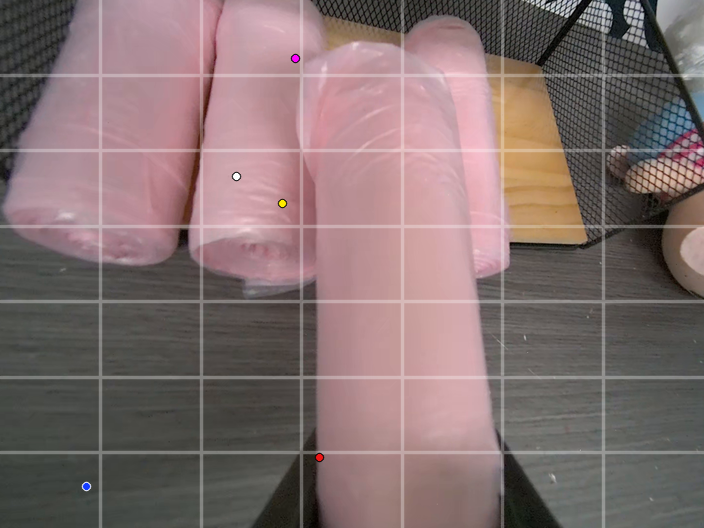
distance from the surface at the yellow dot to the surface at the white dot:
18 mm
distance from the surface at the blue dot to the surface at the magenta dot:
181 mm
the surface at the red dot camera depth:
70 mm
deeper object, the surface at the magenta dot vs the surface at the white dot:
The surface at the magenta dot
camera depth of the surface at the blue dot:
141 mm
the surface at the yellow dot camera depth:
130 mm
